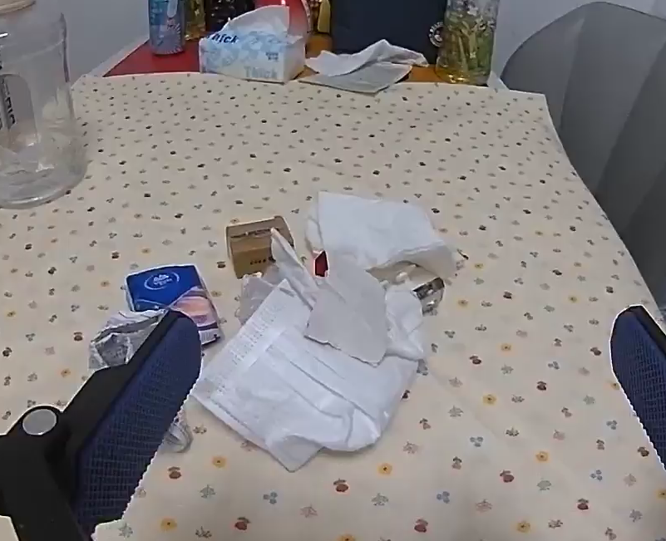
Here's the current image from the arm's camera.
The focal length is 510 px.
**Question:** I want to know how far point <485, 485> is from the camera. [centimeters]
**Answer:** 25.6

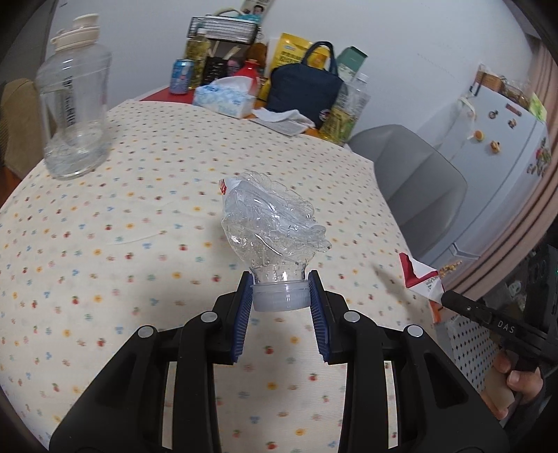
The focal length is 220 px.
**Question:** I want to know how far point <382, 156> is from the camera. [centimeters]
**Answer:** 69.1

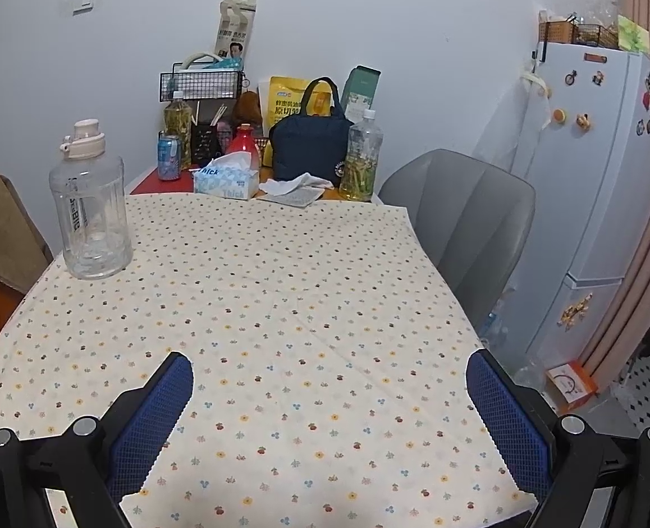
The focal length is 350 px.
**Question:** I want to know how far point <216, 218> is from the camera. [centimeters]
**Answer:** 67.0

